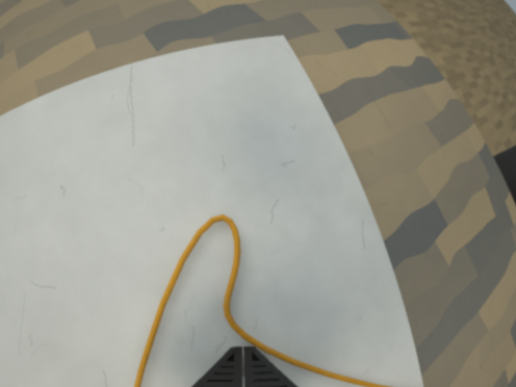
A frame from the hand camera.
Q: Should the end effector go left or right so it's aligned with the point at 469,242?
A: The point at 469,242? right.
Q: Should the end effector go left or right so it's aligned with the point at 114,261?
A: The point at 114,261? left.
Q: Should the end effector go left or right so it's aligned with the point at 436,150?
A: The point at 436,150? right.
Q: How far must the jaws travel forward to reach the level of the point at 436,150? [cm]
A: Still 6.4 cm.
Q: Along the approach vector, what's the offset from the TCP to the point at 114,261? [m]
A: Still 0.009 m.
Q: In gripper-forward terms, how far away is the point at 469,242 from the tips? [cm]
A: Approximately 4.5 cm.
